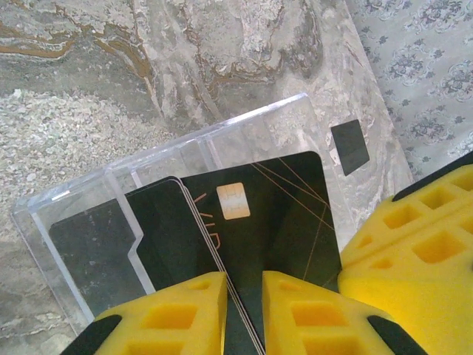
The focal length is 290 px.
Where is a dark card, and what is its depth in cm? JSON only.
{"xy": [349, 146], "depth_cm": 32.8}
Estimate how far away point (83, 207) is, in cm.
12.1
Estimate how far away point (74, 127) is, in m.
0.124
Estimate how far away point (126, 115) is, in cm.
14.2
